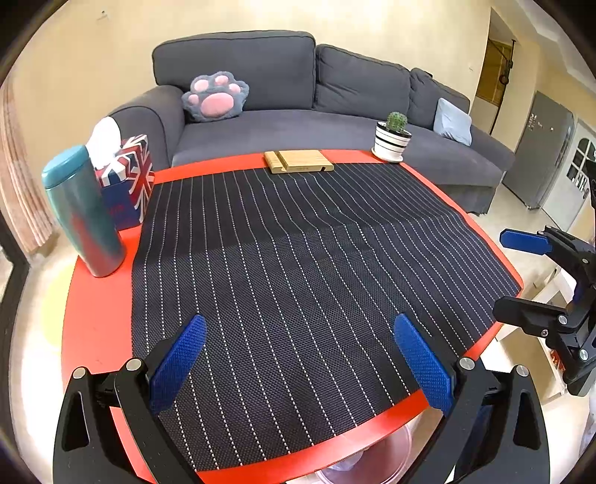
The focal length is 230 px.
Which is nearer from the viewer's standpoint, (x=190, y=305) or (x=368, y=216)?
(x=190, y=305)

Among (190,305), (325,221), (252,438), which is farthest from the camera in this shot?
(325,221)

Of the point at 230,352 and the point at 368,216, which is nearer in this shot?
the point at 230,352

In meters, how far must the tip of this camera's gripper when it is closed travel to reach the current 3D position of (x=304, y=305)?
0.10

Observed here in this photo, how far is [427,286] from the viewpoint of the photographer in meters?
0.26

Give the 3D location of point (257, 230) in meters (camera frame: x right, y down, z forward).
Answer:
(-0.056, -0.029, 0.298)

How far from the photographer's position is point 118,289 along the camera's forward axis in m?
0.21

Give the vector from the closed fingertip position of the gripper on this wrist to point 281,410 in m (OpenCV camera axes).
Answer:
(-0.015, 0.095, 0.026)

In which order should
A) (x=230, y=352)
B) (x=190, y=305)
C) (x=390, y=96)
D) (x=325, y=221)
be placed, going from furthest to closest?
(x=390, y=96), (x=325, y=221), (x=190, y=305), (x=230, y=352)

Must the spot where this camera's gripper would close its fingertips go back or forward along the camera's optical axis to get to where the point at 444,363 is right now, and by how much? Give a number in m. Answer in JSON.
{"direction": "back", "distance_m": 0.066}

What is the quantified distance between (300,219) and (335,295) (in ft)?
0.43

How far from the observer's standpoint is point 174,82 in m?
0.69

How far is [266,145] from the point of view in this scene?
60.5 centimetres

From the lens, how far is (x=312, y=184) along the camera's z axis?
0.40m

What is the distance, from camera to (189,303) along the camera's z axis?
0.702ft

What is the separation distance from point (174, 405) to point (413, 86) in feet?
5.62

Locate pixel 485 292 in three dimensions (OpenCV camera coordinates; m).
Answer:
(0.286, 0.062, 0.266)

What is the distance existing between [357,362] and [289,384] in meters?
0.07

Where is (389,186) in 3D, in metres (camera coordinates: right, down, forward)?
(0.185, -0.136, 0.437)

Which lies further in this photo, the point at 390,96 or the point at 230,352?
the point at 390,96

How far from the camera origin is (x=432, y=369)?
2.66 inches

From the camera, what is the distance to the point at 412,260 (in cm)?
29.5

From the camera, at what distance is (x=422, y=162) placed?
32.88 inches

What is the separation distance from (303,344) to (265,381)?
0.166ft

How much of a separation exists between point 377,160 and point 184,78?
2.923 feet

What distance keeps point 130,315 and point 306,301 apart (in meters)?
0.20

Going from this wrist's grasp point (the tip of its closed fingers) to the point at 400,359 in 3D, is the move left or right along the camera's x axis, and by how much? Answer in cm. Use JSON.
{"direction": "right", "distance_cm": 10.0}
